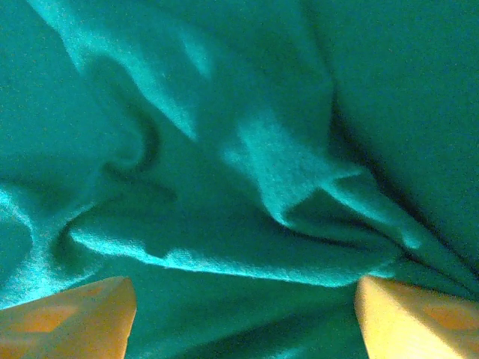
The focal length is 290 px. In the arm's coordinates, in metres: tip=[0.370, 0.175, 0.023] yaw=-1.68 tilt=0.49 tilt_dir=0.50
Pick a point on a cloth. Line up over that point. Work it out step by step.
Cloth: at (316, 127)
Going straight down, the gripper lands at: (251, 282)
Gap right in the picture ≈ 0.022 m
Gap up in the picture ≈ 0.050 m
Picture right, in the arm's axes = (cos(yaw), sin(yaw)) = (cos(-1.68), sin(-1.68)) = (-0.109, -0.994)
Picture up, in the arm's axes = (-sin(yaw), cos(yaw)) = (0.994, -0.109)
Move = gap right × picture right + gap up × picture up = 0.022 × (-0.109, -0.994) + 0.050 × (0.994, -0.109) = (0.047, -0.027) m
New position = tip + move = (0.370, 0.175) + (0.047, -0.027) = (0.417, 0.148) m
Distance to move = √(0.047² + (-0.027)²) = 0.054 m
Lined up already (within 0.02 m)? 0.054 ≥ 0.02, so no
